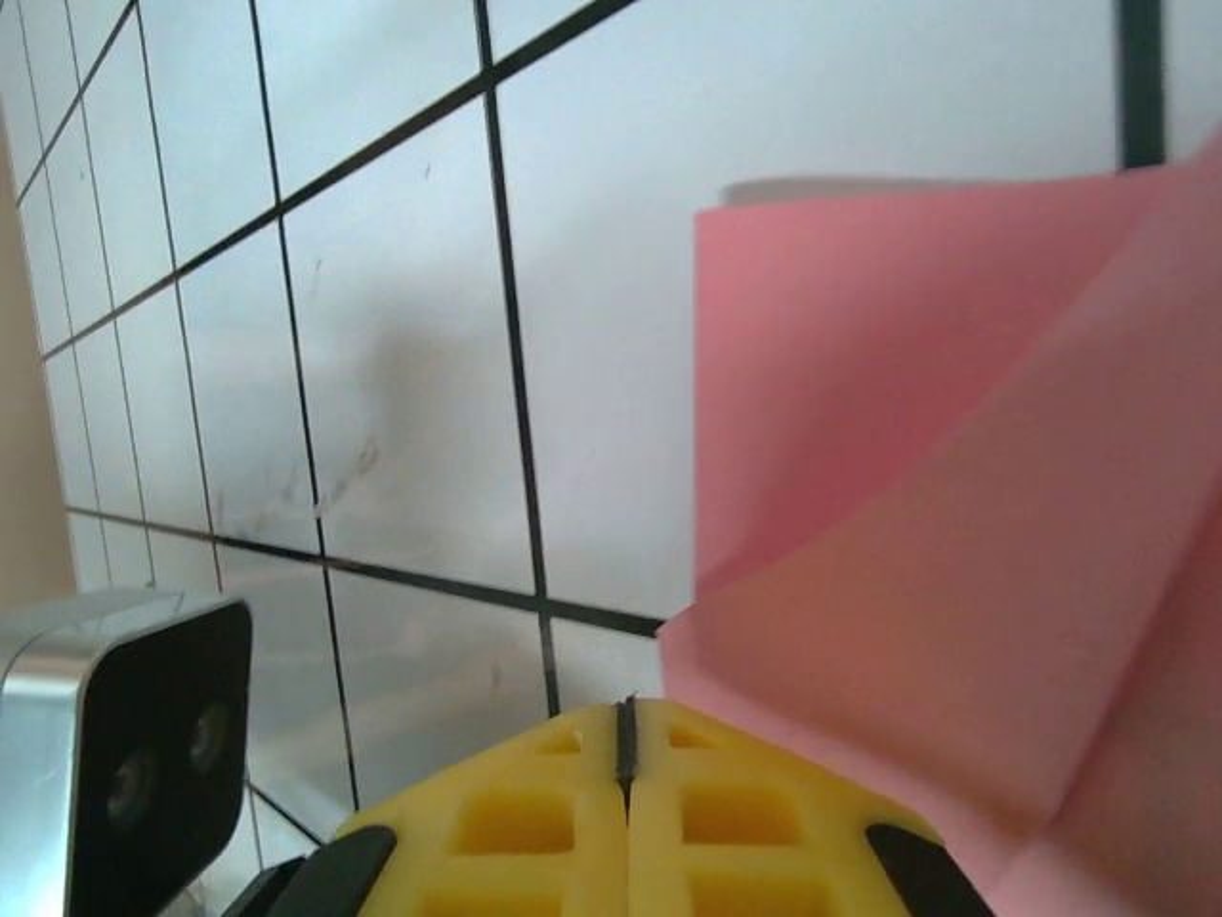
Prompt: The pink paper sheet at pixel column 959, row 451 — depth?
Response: The range from the camera to the pink paper sheet at pixel column 959, row 451 is 85 mm.

